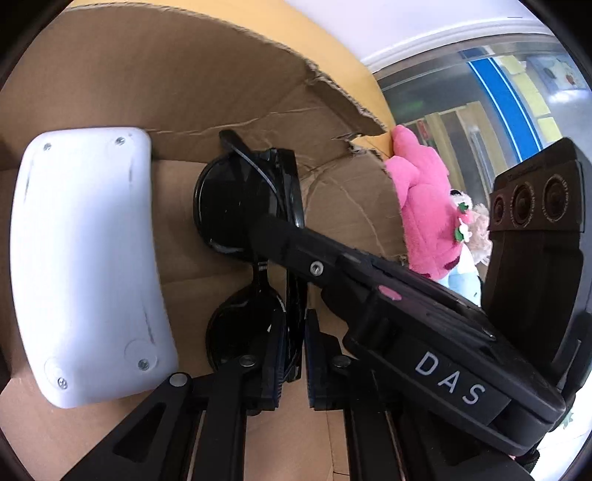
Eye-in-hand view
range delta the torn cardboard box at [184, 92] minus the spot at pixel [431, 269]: -195 millimeters
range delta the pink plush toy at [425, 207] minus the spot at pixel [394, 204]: 131 millimeters
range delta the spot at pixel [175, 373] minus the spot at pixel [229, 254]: -36 millimeters
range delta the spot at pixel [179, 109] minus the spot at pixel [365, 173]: -61 millimeters
